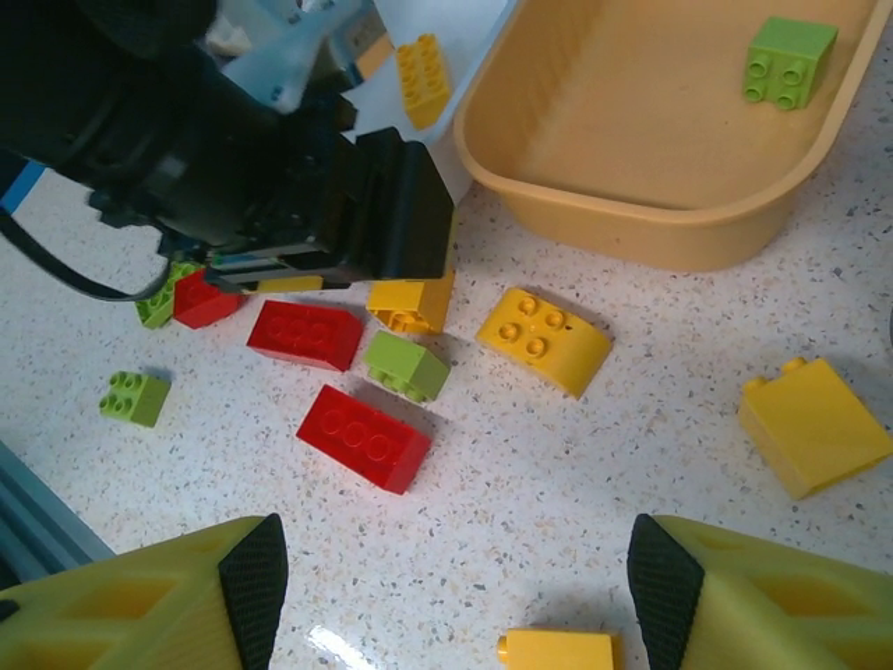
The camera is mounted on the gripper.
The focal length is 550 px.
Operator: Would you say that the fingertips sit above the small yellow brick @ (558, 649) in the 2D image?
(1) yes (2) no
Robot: (1)
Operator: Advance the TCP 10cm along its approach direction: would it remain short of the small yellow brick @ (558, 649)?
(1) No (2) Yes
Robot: (1)
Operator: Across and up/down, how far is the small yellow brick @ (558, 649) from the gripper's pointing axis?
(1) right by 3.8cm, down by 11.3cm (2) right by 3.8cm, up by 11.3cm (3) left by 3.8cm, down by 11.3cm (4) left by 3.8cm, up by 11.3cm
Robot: (1)
